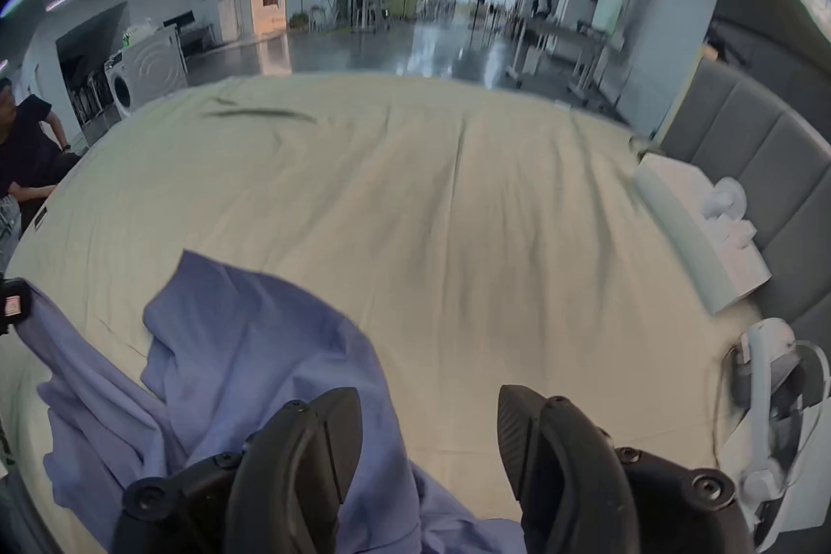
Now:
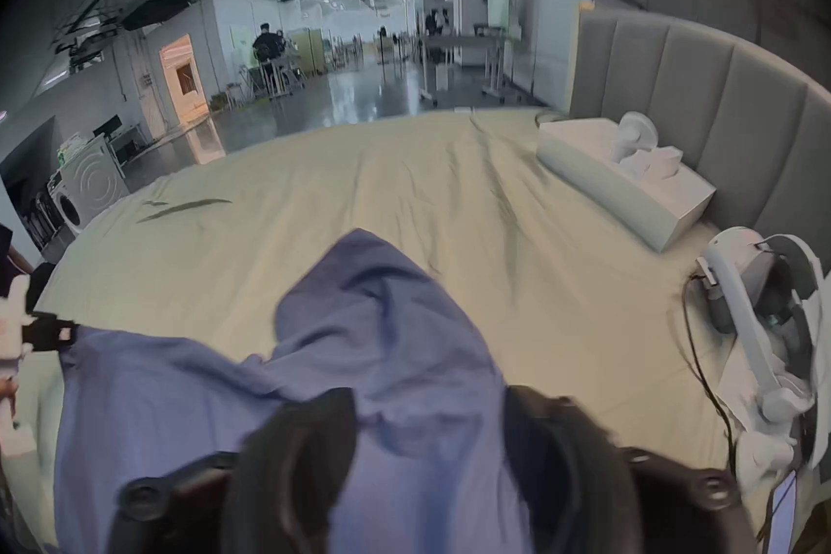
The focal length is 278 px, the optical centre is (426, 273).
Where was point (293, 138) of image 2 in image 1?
[388, 76]
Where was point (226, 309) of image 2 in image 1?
[301, 236]
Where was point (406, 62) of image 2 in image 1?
[496, 33]
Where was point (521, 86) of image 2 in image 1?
[606, 95]
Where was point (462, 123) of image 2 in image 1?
[563, 121]
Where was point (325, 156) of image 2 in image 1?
[425, 105]
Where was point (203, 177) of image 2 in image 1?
[280, 88]
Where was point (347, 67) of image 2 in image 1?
[436, 22]
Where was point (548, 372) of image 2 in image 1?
[611, 393]
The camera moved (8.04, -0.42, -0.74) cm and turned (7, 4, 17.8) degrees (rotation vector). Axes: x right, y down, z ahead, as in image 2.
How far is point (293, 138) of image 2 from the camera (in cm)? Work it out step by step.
Match in image 1: (388, 76)
Lens distortion: too large to triangulate
Depth ≈ 62.3 cm
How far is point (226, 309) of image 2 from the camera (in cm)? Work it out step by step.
Match in image 1: (301, 236)
Lens distortion: too large to triangulate
Depth ≈ 26.0 cm
